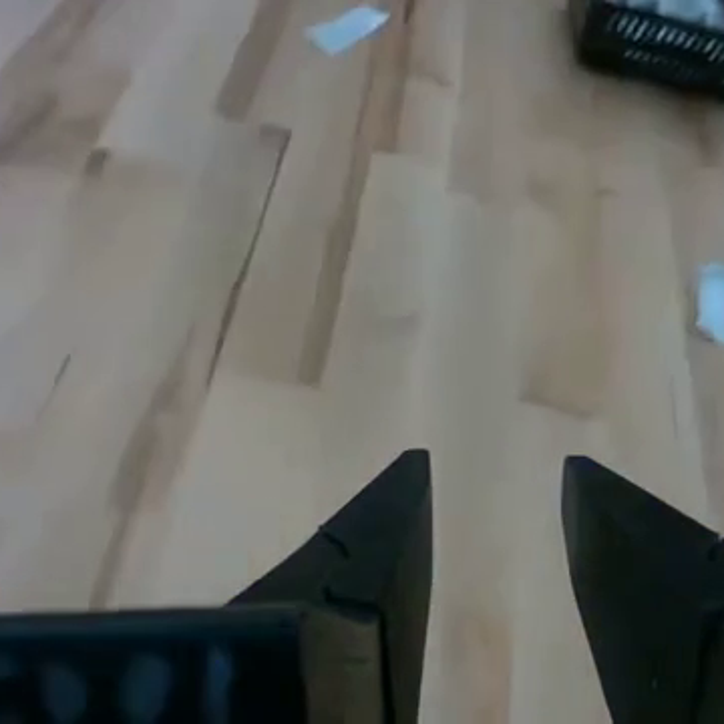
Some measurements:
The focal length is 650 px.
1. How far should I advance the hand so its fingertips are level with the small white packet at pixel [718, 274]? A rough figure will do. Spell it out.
two hundred sixty-eight millimetres
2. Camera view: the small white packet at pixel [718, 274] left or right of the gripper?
right
